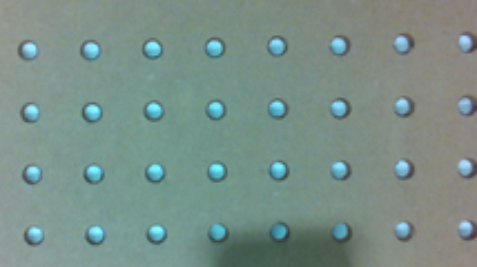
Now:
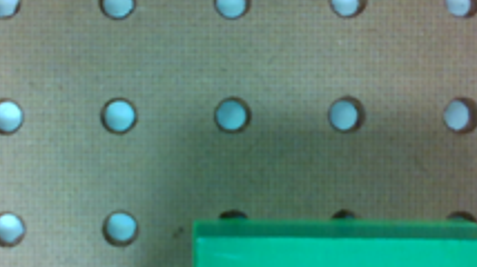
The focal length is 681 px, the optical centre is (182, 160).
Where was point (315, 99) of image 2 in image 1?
[262, 224]
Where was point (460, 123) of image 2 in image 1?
[342, 235]
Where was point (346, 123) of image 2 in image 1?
[280, 235]
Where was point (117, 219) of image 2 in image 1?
out of view
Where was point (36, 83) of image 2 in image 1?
[112, 217]
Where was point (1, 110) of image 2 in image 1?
[92, 230]
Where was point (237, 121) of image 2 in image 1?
[220, 234]
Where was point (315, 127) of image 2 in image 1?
[263, 240]
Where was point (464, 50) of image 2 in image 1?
[342, 197]
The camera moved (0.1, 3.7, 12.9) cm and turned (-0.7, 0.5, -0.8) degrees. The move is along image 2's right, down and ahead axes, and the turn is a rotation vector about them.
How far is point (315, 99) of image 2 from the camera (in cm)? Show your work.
Match in image 1: (262, 224)
Lens distortion: small
With the camera's turn undone = (262, 224) rotated by (0.7, -0.5, 0.8) degrees = (255, 217)
Disparity in y = 217 − 99 = 118 px
Pixels from centre = 217 − 160 = 57 px
Depth = (focal length × move down − pixels from centre × move ahead) / disparity = (681 × 3.7 − 57 × 12.9) / 118 = (2519.7 − 735.3) / 118 = 1784.4 / 118 = 15.1 cm
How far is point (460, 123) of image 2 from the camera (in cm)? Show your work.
Match in image 1: (342, 235)
Lens distortion: small
With the camera's turn undone = (342, 235) rotated by (0.7, -0.5, 0.8) degrees = (335, 229)
Disparity in x = 335 − 460 = -125 px
Pixels from centre = 335 − 182 = 153 px
Depth = (focal length × move right − pixels from centre × move ahead) / disparity = (681 × 0.1 − 153 × 12.9) / (-125) = (68.1 − 1973.7) / (-125) = -1905.6 / (-125) = 15.2 cm
